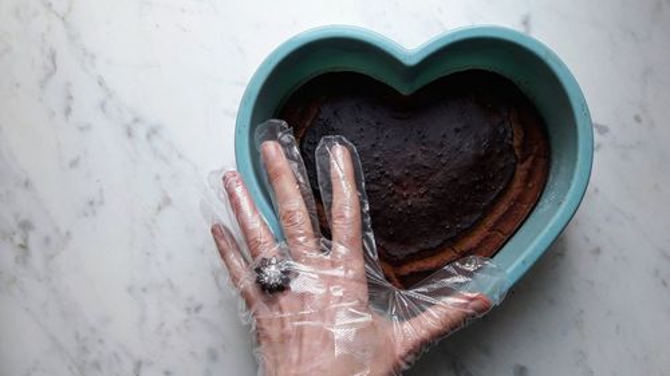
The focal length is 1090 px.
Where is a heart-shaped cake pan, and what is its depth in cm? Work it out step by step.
Pixel: (420, 75)
Endpoints: (259, 67), (591, 145)
Size in the image = sqrt((591 - 259)^2 + (145 - 67)^2) = 341 px
True size ≈ 21.7 cm
Distance = focal length * true size / size in the image = 1090 * 21.7 / 341 = 69.4 cm
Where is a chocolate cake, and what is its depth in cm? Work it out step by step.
Pixel: (432, 161)
Endpoints: (284, 105), (533, 201)
Size in the image = sqrt((533 - 284)^2 + (201 - 105)^2) = 267 px
True size ≈ 17.8 cm
Distance = focal length * true size / size in the image = 1090 * 17.8 / 267 = 72.7 cm
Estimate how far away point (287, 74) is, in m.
0.704
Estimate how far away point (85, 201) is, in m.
0.753
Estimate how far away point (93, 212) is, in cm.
75.2
